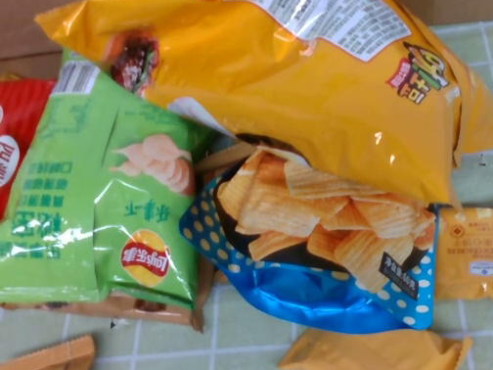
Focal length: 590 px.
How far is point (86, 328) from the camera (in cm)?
36.1
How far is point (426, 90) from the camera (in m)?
0.252
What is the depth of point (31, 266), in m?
0.327
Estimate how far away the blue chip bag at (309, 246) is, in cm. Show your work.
True size ≈ 13.2 cm
Edges: (189, 207), (434, 288)
Apparent size = √((434 − 189)² + (288 − 207)²) = 258 px
Depth = focal length × true size / apparent size = 590 × 13.2 / 258 = 30.2 cm
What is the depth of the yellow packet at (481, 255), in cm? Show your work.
True size ≈ 5.0 cm
Edges: (479, 298), (484, 209)
Apparent size = √((484 − 479)² + (298 − 209)²) = 89 px
Depth = focal length × true size / apparent size = 590 × 5.0 / 89 = 33.1 cm
